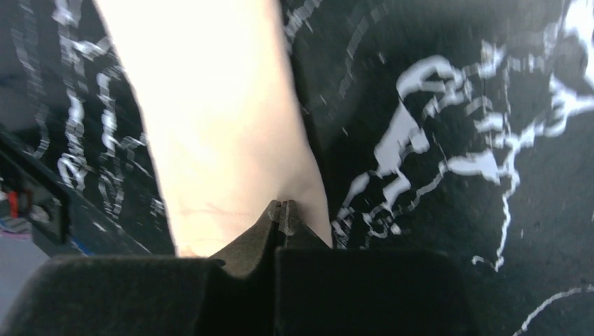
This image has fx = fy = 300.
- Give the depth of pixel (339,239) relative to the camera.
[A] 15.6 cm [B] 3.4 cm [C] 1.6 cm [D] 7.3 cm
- A
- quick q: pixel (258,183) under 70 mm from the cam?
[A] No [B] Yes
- A
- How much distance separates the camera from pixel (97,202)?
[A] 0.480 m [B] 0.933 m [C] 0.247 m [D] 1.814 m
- C
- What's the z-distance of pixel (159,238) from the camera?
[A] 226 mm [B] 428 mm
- A
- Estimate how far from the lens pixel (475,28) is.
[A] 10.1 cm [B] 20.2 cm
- A
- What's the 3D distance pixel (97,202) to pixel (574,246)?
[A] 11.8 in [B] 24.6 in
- A
